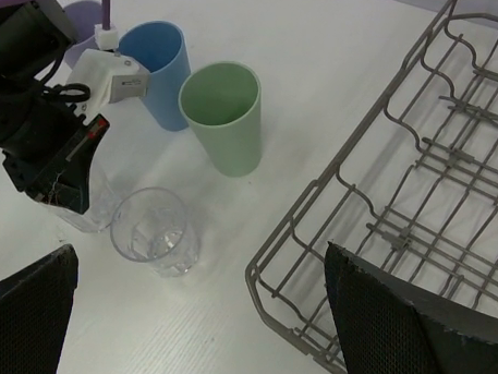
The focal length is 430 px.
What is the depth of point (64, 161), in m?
0.376
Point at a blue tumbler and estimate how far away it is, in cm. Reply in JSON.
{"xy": [154, 43], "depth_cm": 53.4}
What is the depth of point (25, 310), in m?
0.106
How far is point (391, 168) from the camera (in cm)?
49.6
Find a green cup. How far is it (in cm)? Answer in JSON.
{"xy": [221, 94], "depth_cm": 49.1}
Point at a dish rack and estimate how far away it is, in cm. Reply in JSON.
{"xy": [437, 192], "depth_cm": 47.0}
